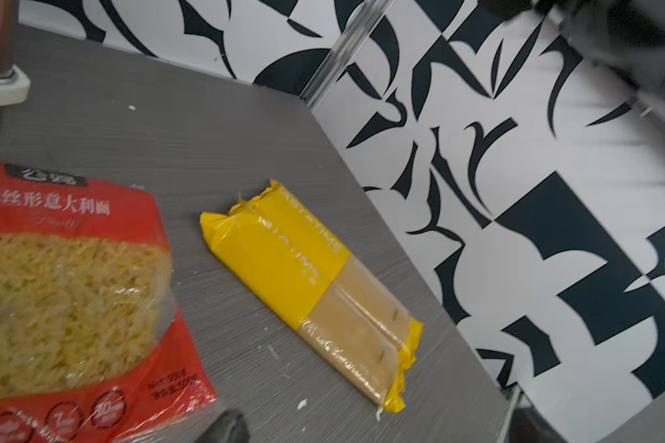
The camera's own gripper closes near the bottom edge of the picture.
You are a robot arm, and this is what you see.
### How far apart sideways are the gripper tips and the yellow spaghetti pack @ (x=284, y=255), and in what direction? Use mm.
105 millimetres to the left, roughly.

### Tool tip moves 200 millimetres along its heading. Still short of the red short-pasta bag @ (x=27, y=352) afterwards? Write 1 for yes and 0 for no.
0

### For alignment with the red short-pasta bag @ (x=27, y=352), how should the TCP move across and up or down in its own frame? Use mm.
You'd move 211 millimetres to the left and 77 millimetres down.

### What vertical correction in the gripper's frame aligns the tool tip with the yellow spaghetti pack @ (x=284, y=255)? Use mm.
It's 140 millimetres down in the gripper's frame.

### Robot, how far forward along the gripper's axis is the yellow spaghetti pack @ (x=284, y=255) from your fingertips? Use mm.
315 millimetres forward.

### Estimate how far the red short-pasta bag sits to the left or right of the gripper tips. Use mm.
My estimate is 211 millimetres to the left.

